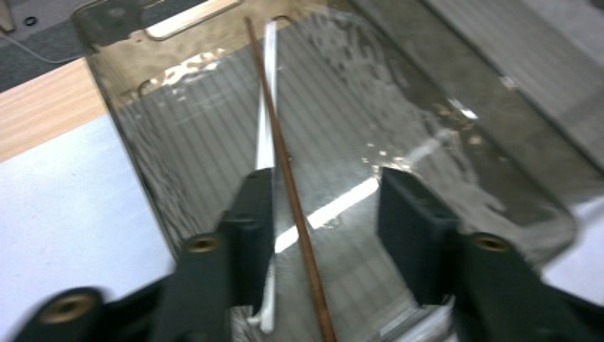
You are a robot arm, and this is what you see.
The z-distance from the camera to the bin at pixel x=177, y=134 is 24.0cm.
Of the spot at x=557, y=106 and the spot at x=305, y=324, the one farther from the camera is the spot at x=557, y=106.
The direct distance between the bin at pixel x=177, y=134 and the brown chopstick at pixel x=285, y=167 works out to 9.0cm.
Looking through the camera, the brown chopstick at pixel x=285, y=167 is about 22.4cm away.
